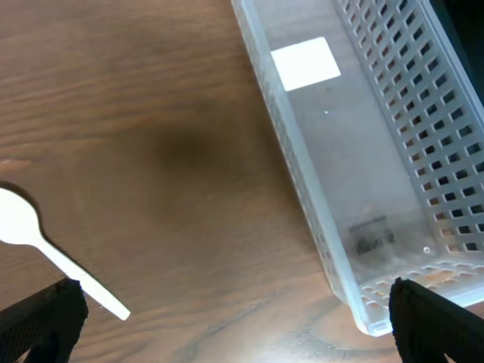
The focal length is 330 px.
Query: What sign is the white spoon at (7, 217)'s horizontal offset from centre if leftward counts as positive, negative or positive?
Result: Positive
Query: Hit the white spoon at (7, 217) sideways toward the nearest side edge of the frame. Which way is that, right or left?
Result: Left
